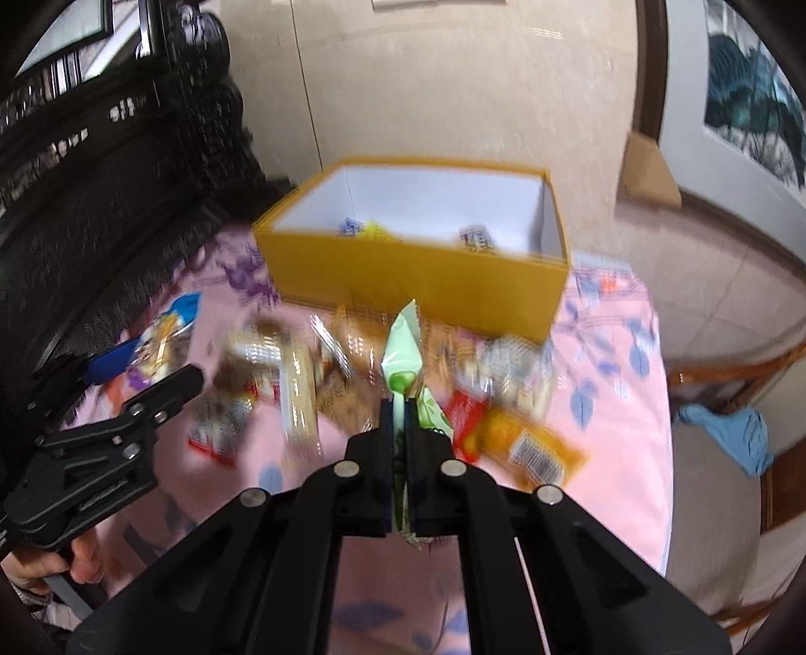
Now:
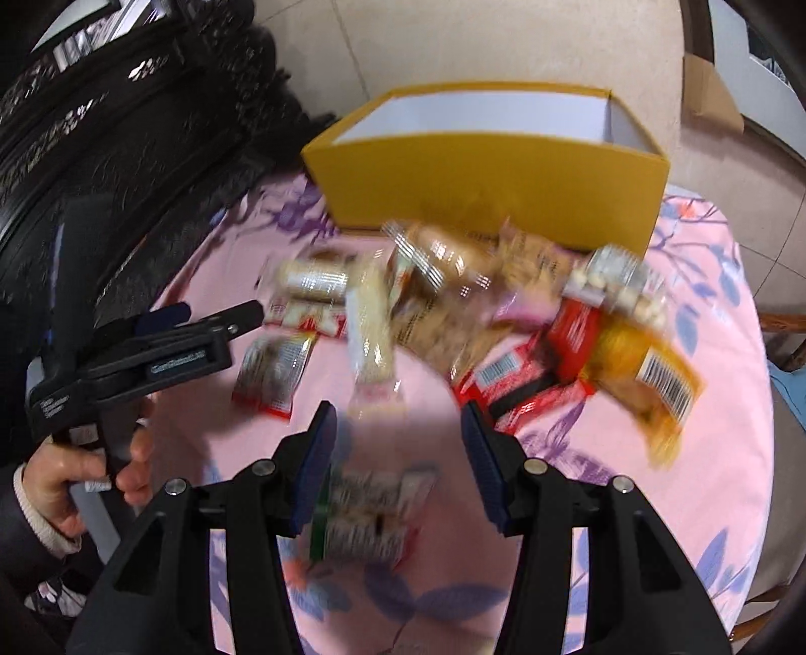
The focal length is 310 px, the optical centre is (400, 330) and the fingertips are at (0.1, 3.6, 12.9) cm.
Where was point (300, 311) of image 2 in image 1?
[244, 373]
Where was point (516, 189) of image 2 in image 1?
[430, 285]
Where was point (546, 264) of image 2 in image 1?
[445, 355]
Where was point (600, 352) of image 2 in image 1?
[484, 431]
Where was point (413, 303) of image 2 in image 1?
[335, 379]
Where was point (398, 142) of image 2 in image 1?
[328, 241]
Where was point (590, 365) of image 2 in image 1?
[476, 438]
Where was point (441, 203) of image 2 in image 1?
[365, 292]
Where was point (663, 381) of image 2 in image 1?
[532, 460]
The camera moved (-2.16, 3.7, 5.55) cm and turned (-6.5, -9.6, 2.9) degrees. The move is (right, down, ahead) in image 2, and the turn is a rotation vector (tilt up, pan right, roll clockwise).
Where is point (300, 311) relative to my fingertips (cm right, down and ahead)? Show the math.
In image 1: (244, 373)
Lens distortion: too large to triangulate
Estimated depth: about 27.8 cm
Right of the camera: about -9.3 cm
Down from the camera: about -1.8 cm
From the fingertips = (right, down, depth) - fingertips = (-9.3, -1.8, 27.8) - (0.1, 3.6, 12.9) = (-9.4, -5.4, 14.9) cm
Between the fingers? no
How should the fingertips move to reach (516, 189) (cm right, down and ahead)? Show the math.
In image 1: (430, 285)
Lens distortion: too large to triangulate
Estimated depth: about 21.5 cm
Right of the camera: about 9.2 cm
Down from the camera: about -11.1 cm
From the fingertips = (right, down, depth) - fingertips = (9.2, -11.1, 21.5) - (0.1, 3.6, 12.9) = (9.1, -14.7, 8.6) cm
Between the fingers? no
